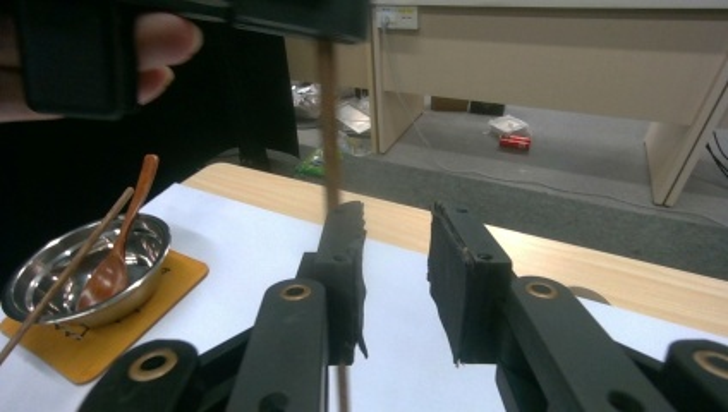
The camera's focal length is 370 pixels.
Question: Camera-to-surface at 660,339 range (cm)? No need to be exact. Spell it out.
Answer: twenty-nine centimetres

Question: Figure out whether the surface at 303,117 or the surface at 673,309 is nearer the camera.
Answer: the surface at 673,309

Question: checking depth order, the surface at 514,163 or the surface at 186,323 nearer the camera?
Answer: the surface at 186,323

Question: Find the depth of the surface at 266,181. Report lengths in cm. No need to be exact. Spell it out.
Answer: fifty-six centimetres

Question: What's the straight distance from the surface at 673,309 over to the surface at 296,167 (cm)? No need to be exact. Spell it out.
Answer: one hundred sixty-one centimetres

